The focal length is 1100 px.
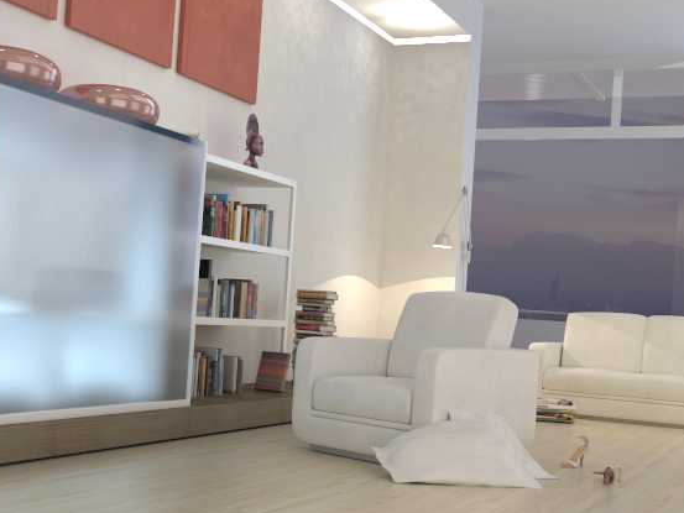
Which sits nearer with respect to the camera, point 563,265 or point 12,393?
point 12,393

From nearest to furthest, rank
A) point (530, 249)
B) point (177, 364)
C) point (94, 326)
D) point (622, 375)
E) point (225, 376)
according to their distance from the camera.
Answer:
point (94, 326) → point (177, 364) → point (225, 376) → point (622, 375) → point (530, 249)

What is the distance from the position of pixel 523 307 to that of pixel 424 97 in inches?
298

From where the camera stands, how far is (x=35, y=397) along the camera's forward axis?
4521 mm

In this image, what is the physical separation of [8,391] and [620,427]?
204 inches

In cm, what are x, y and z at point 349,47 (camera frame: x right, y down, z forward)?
(6, -173, 918)

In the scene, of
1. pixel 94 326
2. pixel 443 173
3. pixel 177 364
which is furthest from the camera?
pixel 443 173

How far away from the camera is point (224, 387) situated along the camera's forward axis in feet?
22.1

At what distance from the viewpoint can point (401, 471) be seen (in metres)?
4.71

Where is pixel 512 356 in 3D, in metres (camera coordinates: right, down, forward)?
(0.83, 0.49, 5.43)

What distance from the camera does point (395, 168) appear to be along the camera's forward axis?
10.1 metres

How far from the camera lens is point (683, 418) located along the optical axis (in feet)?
27.5

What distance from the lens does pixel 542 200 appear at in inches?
673

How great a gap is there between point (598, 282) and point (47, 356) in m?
13.8

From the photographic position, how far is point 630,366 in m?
9.11

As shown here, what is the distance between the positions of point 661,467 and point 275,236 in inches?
131

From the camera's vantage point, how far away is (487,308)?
5.64 m

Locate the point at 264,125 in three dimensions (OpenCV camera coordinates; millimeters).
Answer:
(-557, -933, 7823)

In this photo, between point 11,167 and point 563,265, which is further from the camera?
point 563,265

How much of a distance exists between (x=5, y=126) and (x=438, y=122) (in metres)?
6.07

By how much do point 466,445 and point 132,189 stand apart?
1938 mm

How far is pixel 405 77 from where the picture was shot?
10081 mm
